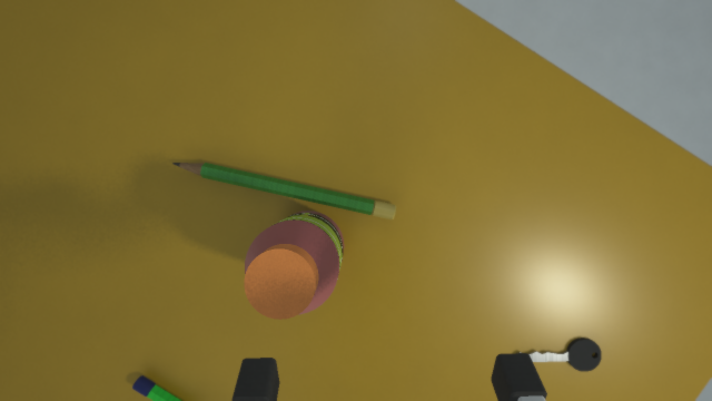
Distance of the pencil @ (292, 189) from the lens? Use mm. Close to 254mm.
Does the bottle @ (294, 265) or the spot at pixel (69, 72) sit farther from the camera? My answer is the spot at pixel (69, 72).
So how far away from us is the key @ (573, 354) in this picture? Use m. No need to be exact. Roughly 0.26m from the viewpoint.
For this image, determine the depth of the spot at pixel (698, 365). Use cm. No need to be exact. It's roughly 27cm from the lens.
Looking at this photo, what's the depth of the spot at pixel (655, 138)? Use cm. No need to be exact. Estimated at 26cm.
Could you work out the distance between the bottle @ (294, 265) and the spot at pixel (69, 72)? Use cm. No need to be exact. Roughly 21cm in a straight line.
